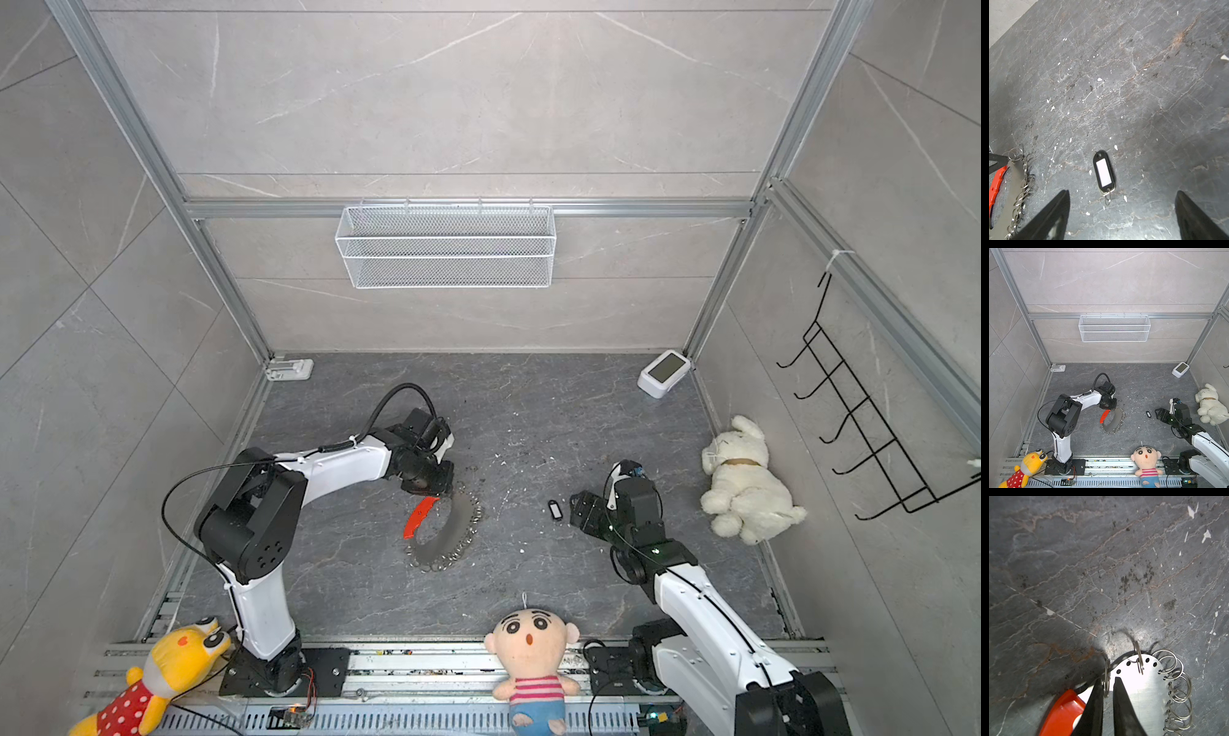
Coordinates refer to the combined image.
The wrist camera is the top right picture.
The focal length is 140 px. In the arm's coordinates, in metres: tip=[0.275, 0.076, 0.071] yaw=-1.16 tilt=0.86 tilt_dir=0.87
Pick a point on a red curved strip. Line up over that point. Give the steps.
Red curved strip: pixel (994, 187)
Where the gripper would land: (1150, 184)
Error right in the picture ~ -0.338 m
Error up in the picture ~ -0.029 m
Picture right, in the arm's axes = (cos(yaw), sin(yaw)) = (cos(-1.16), sin(-1.16)) = (0.399, -0.917)
Picture up, in the arm's axes = (-sin(yaw), cos(yaw)) = (0.917, 0.399)
Move = error right * picture right + error up * picture up = -0.338 * (0.399, -0.917) + (-0.029) * (0.917, 0.399) = (-0.161, 0.298) m
Target = tip + move = (0.275, 0.076) + (-0.161, 0.298) = (0.114, 0.374) m
Length of the move = sqrt((-0.161)**2 + 0.298**2) = 0.339 m
Lined up before moving (within 0.02 m)? 0.339 >= 0.02, so no
